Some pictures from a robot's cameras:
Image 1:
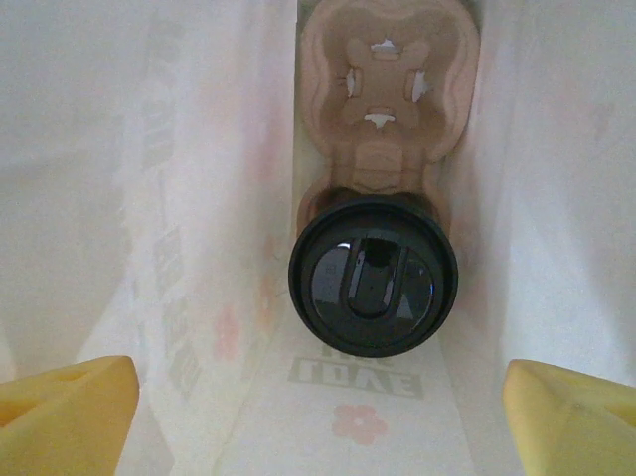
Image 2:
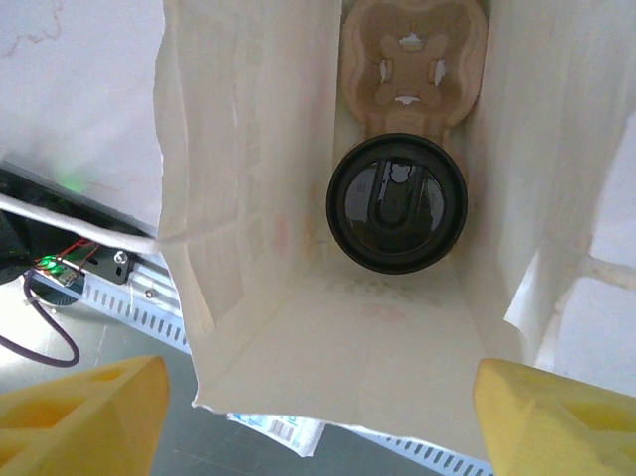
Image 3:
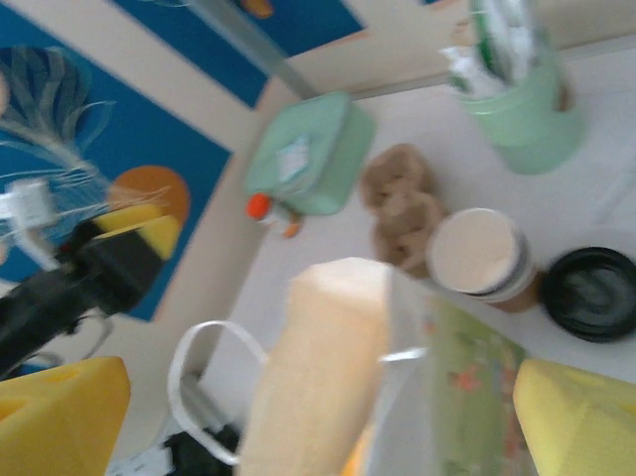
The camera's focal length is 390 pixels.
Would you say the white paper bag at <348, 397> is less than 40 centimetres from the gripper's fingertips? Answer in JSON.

{"estimate": true}

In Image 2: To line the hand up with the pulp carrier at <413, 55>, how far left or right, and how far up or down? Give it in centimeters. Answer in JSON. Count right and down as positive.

{"right_cm": 7.8, "down_cm": -6.3}

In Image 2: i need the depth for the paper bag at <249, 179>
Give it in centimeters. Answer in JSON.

{"estimate_cm": 18.4}

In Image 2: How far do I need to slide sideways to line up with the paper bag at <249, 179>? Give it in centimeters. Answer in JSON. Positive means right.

{"right_cm": -3.4}

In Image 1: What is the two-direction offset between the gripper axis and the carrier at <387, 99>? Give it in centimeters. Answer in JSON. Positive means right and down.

{"right_cm": 4.9, "down_cm": -3.5}

